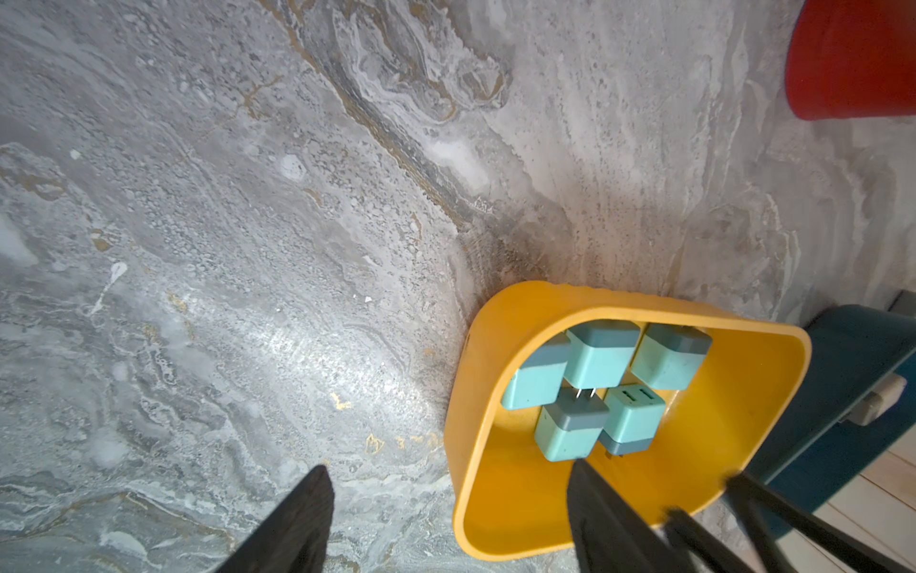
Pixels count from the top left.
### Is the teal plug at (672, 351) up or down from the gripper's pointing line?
down

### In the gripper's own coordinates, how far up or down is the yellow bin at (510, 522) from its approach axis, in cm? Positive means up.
-13.0

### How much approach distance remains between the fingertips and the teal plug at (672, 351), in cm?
12.2

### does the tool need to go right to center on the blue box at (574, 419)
Yes

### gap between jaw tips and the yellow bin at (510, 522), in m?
0.148

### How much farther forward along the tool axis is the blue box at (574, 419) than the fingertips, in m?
0.101

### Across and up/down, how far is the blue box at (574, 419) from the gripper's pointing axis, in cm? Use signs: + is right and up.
8.7, -8.8

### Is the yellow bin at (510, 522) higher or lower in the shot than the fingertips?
Lower

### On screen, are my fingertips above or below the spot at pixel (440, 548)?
Above

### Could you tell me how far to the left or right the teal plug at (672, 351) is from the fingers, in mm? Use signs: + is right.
158

